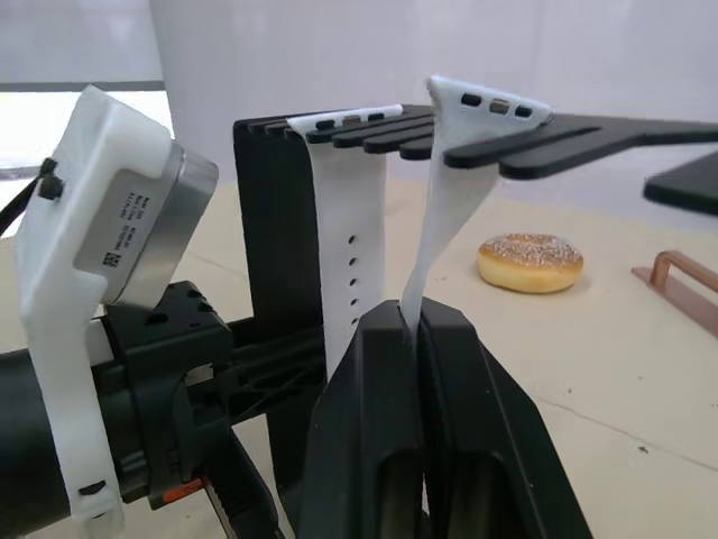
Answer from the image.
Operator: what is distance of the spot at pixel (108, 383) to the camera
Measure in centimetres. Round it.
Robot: 10 centimetres
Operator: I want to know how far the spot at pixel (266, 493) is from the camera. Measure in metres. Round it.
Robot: 0.12 metres
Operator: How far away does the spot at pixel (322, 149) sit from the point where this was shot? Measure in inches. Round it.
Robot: 4 inches
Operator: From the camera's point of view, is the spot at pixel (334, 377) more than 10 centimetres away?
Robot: no
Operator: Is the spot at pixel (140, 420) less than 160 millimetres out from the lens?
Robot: yes
